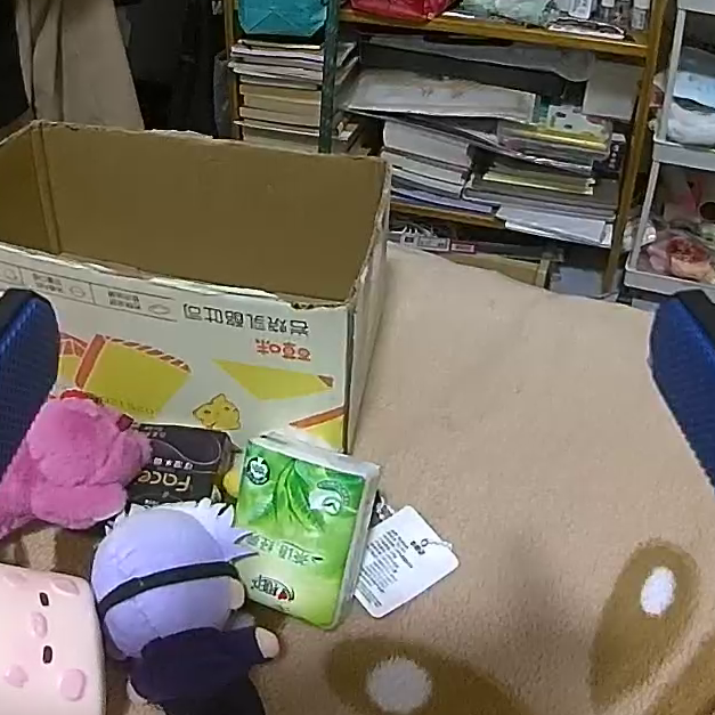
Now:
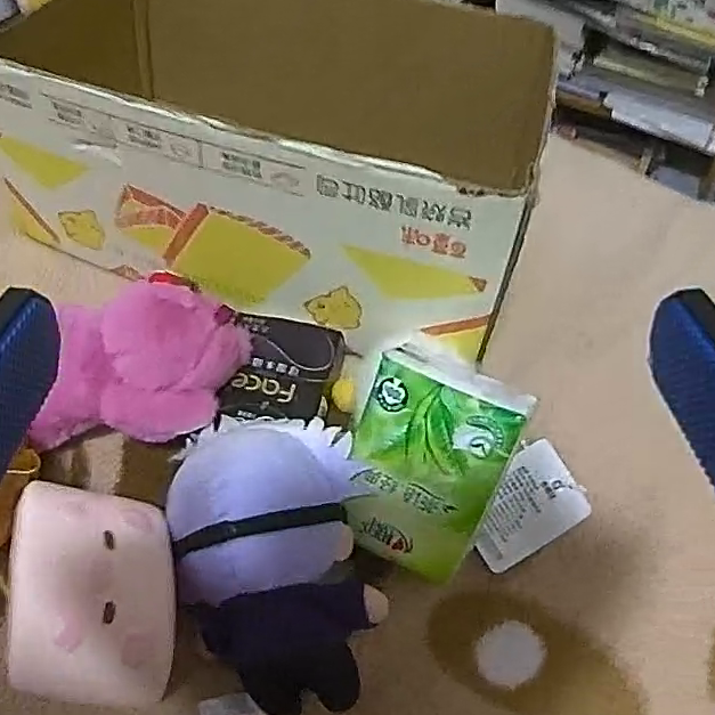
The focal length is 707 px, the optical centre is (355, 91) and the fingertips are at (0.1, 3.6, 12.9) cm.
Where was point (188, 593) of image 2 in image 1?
[114, 648]
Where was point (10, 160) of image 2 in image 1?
out of view
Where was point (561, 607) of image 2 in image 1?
[442, 643]
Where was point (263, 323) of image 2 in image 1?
[161, 430]
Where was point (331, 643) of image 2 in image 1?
[234, 676]
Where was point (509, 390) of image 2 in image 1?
[353, 460]
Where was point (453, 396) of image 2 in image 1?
[304, 467]
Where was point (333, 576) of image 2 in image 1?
[232, 624]
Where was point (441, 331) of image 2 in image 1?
[307, 424]
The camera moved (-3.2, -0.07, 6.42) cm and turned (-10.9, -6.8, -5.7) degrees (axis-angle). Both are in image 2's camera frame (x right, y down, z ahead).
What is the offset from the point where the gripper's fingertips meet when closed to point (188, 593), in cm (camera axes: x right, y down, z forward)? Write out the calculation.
Same point in image 1: (114, 648)
Lens distortion: too large to triangulate
Depth by eye: about 18.9 cm
Right of the camera: about -5.6 cm
Down from the camera: about 16.9 cm
From the fingertips = (right, down, depth) - fingertips = (-5.6, 16.9, 18.9) - (0.1, 3.6, 12.9) = (-5.7, 13.3, 6.0) cm
If I closed now, would that point be between the fingertips? no
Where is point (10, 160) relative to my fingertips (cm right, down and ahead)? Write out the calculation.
Same point in image 1: out of view, so can't triangulate
Depth by eye: about 30.9 cm
Right of the camera: about -16.5 cm
Down from the camera: about 3.3 cm
From the fingertips = (right, down, depth) - fingertips = (-16.5, 3.3, 30.9) - (0.1, 3.6, 12.9) = (-16.6, -0.3, 18.0) cm
If I closed now, would that point be between the fingertips? no
